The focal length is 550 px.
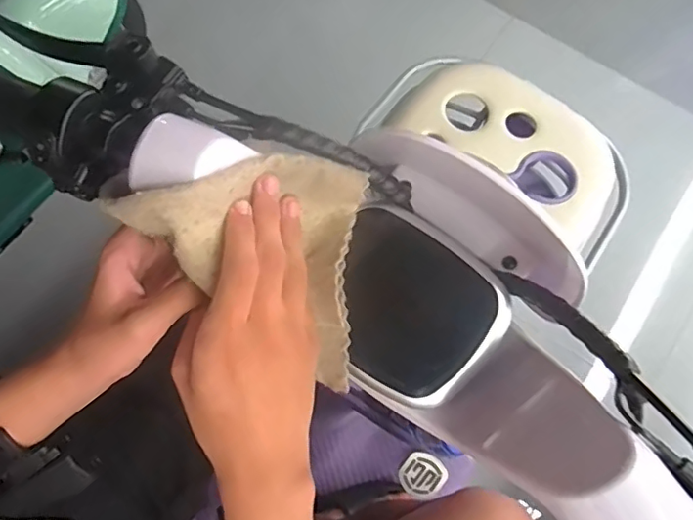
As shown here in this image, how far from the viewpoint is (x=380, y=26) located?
2.428 meters

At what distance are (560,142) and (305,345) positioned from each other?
1.757 feet

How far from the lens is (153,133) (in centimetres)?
28.9

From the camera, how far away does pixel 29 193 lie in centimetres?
112.6

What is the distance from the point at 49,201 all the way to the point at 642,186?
5.916 ft

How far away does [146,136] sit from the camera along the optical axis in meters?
0.288

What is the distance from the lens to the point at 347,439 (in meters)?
1.034

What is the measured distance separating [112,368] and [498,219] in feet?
0.905

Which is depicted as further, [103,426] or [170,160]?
[103,426]

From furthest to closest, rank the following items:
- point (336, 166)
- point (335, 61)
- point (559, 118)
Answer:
point (335, 61) → point (559, 118) → point (336, 166)

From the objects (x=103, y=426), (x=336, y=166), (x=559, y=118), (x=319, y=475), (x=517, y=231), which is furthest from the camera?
(x=319, y=475)

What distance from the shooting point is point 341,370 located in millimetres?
349

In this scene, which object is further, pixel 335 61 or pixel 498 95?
pixel 335 61

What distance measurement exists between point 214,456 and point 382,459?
0.760 meters

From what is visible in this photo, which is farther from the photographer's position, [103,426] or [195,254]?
[103,426]

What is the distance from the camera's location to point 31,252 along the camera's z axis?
3.808 feet

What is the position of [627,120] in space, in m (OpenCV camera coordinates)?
(0.941, -0.471, 1.920)

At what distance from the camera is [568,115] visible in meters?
0.731

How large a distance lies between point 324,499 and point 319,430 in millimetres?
120

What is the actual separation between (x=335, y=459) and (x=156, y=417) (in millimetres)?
578

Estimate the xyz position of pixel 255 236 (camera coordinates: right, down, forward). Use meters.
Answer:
(-0.052, -0.013, 0.303)

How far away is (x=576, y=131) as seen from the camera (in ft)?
2.381

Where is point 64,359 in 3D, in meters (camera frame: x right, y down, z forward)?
(-0.180, 0.063, 0.335)
